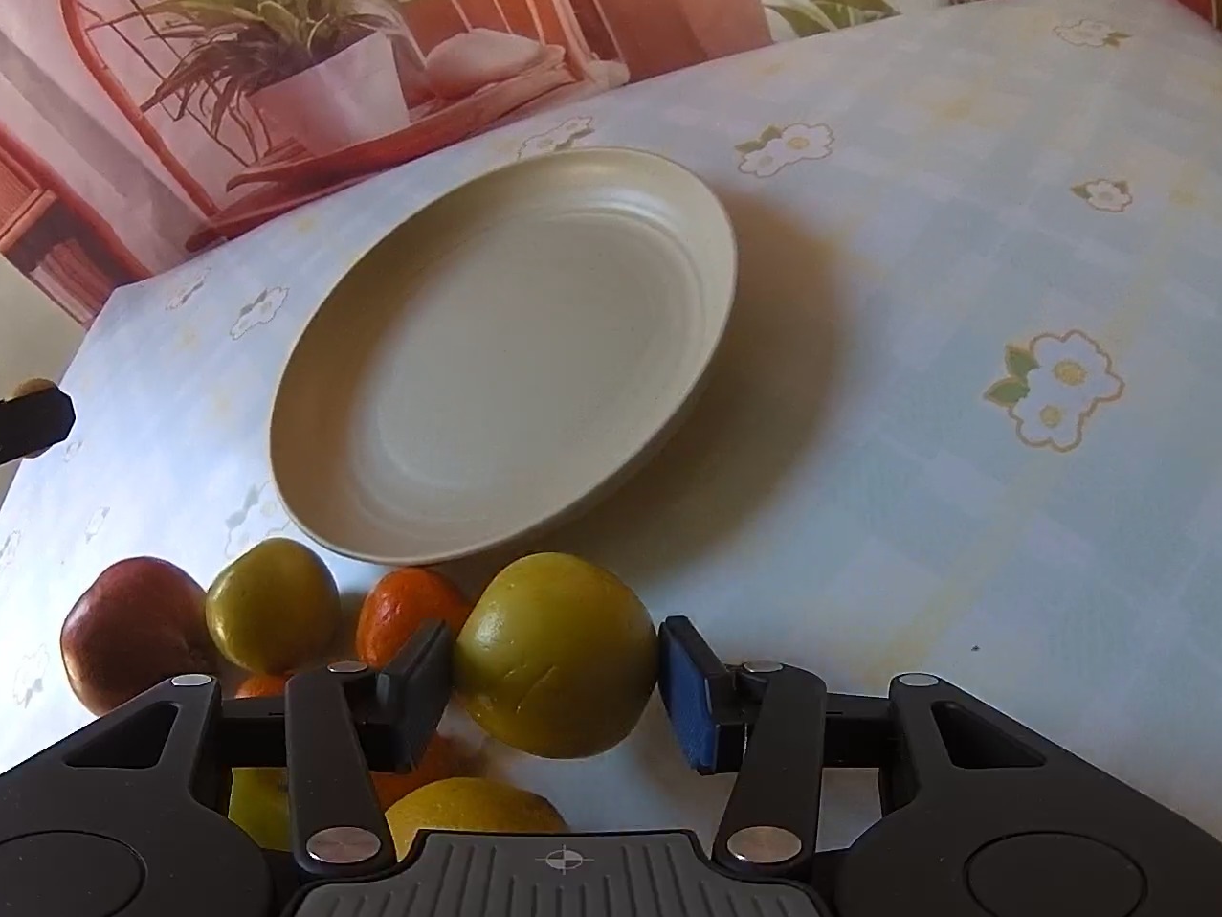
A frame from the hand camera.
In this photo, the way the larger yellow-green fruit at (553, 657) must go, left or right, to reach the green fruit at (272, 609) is left.
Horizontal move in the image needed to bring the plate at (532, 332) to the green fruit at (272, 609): left.
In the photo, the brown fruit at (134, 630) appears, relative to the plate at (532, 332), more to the left.
